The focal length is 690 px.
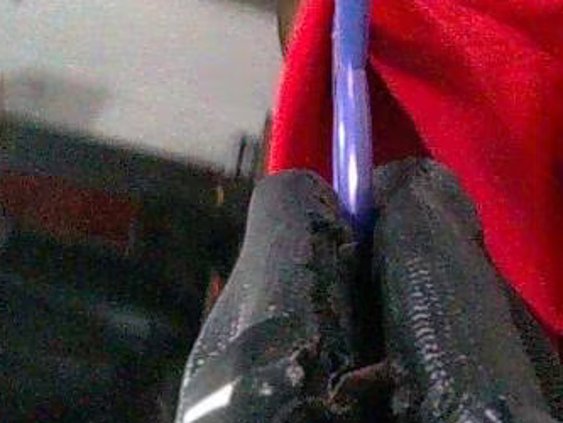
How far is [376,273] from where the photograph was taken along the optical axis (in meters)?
0.078

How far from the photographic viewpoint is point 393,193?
0.277 feet

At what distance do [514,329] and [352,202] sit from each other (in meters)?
0.030

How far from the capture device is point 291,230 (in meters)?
0.076

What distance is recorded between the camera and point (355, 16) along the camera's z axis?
0.090 m

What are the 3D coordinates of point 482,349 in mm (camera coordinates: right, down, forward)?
(18, 12, 60)

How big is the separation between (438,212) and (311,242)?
0.015 m

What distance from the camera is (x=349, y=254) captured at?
7.9 cm

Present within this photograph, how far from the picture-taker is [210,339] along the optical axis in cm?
6.7

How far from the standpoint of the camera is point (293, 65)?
112 millimetres

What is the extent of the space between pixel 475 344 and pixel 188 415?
0.084 ft

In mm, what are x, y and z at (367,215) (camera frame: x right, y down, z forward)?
(11, 0, 87)

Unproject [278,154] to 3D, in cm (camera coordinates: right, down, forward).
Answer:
(0.0, -1.0, 11.4)

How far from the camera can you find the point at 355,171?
0.090 meters

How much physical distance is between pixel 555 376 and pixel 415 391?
0.013 m

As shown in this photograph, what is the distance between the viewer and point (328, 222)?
79 mm
